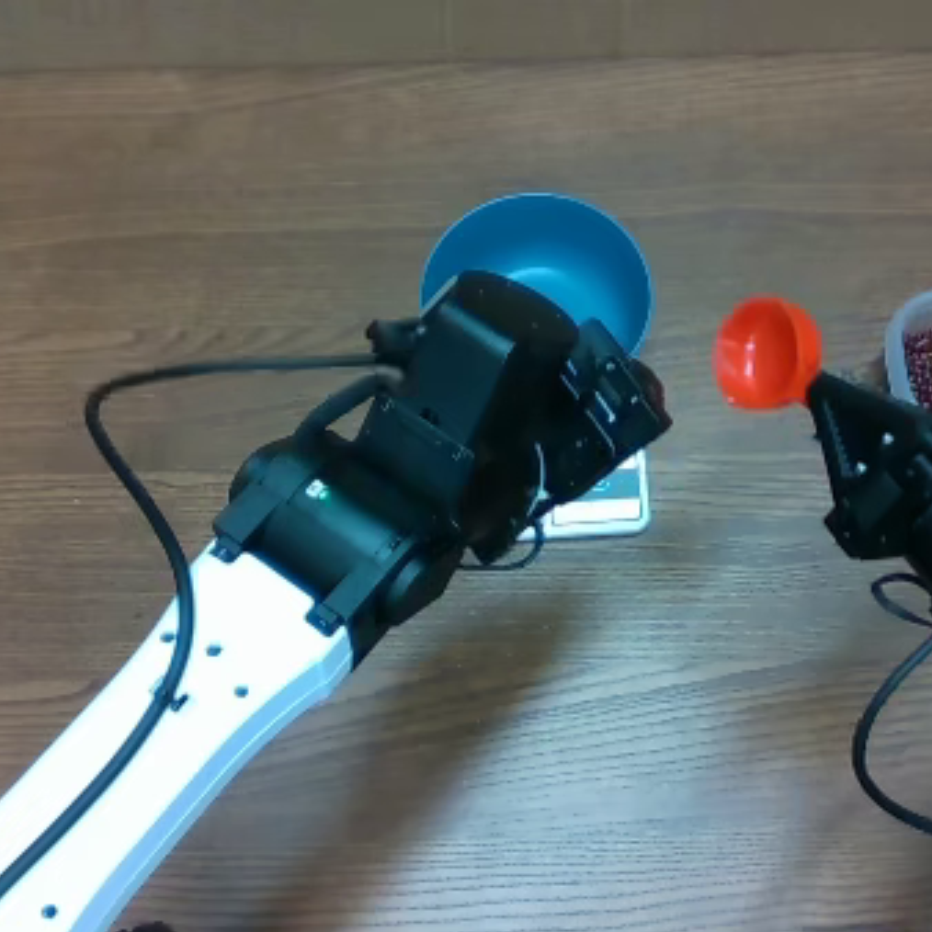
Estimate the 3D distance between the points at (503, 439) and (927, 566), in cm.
23.7
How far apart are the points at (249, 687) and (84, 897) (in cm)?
8.6
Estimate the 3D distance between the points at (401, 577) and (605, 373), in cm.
19.1
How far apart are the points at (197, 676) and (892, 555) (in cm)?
37.5
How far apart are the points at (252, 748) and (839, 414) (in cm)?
38.2
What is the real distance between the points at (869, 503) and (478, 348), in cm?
26.1
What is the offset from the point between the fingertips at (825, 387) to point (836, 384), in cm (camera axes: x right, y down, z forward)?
0.3, 0.0, -1.2
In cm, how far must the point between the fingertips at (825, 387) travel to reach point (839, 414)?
1.8
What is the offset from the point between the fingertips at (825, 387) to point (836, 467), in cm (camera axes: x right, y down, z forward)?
0.0, 4.5, -2.2
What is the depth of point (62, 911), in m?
0.405
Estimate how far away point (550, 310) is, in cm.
53.5
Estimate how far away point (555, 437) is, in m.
0.622
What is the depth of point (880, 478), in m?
0.645
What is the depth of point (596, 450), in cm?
61.4
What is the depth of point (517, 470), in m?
0.583
